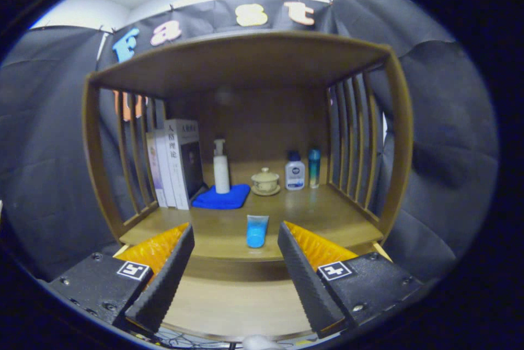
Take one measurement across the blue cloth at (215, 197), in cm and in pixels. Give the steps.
Actual span ~ 14.8 cm
Opposite edges: (194, 199), (247, 196)
Span in pixels = sqrt((247 - 194)**2 + (199 - 196)**2) = 53 px
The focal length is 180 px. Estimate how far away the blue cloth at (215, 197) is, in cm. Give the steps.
Depth = focal length * actual span / span in pixels = 180 * 14.8 / 53 = 50.3 cm
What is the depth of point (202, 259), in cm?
24.4
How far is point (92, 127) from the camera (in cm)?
23.5
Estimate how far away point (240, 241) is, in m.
0.295
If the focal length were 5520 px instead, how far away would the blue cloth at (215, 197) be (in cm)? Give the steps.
Depth = focal length * actual span / span in pixels = 5520 * 14.8 / 53 = 1541.4 cm
